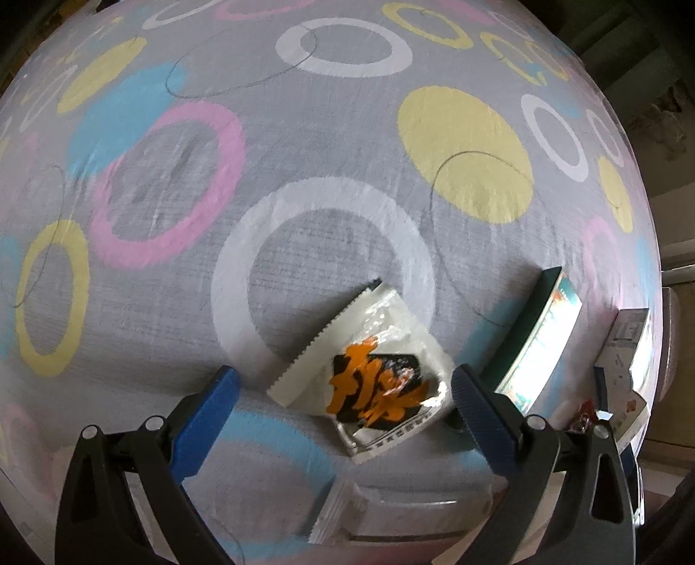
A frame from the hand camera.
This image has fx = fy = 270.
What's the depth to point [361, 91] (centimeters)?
13.0 centimeters.
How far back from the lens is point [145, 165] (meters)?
0.105 meters.
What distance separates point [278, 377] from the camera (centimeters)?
10.8 centimeters.
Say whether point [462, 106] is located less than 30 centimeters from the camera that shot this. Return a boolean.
True
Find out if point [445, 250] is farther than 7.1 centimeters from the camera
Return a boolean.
True
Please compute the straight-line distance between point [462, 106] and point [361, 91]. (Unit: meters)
0.075 meters.
